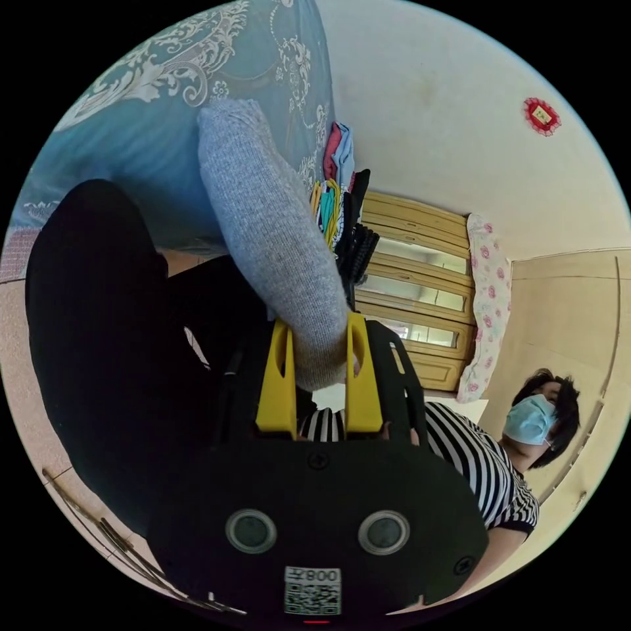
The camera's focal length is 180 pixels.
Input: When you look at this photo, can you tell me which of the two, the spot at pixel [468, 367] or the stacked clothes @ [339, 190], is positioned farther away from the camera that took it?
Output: spot at pixel [468, 367]
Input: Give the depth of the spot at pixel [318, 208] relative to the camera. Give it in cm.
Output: 61.9
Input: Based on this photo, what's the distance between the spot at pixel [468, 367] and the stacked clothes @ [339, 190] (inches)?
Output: 68.6
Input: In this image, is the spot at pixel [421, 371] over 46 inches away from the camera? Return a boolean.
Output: true
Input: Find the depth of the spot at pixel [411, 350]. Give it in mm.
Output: 1504
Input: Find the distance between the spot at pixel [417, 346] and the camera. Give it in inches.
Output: 58.6
